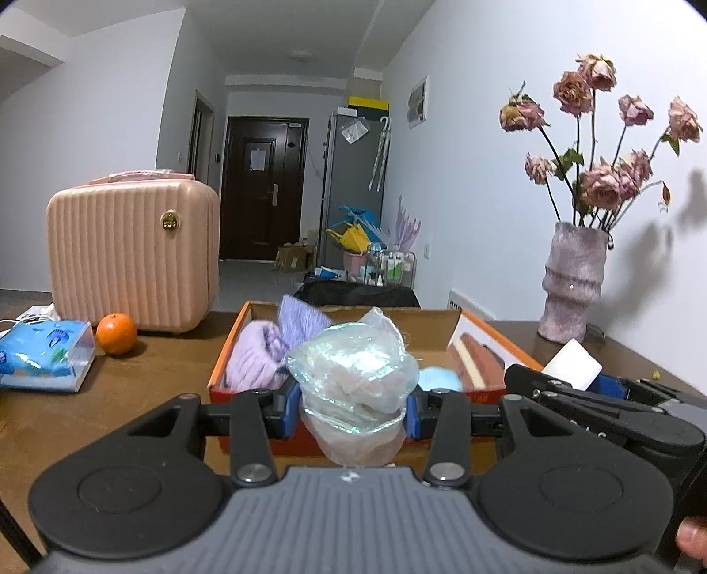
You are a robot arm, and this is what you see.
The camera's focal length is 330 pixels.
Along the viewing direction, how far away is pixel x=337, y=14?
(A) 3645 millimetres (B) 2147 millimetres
B
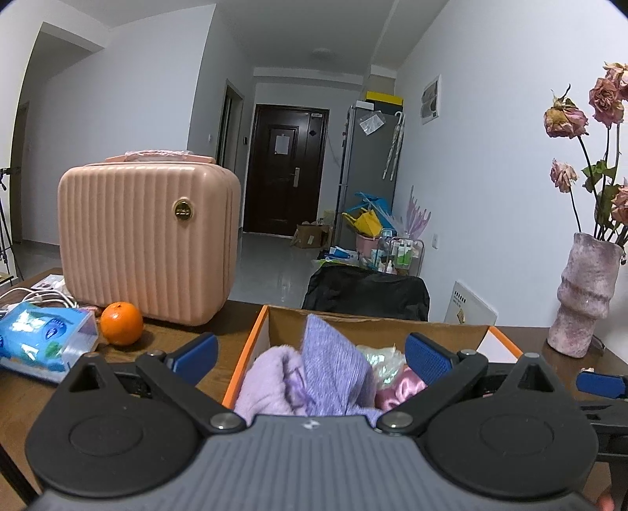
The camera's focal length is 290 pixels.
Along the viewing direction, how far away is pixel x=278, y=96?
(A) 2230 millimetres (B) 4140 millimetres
B
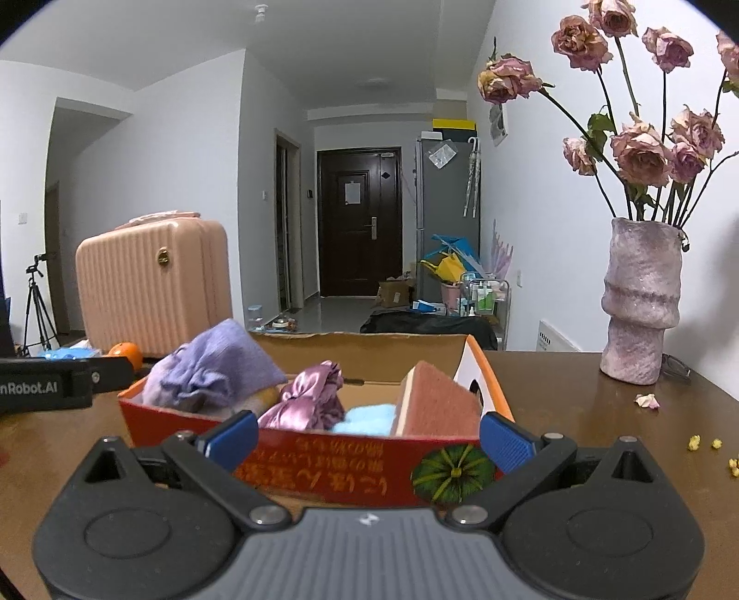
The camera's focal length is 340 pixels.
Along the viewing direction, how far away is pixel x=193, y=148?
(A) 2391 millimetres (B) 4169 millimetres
A
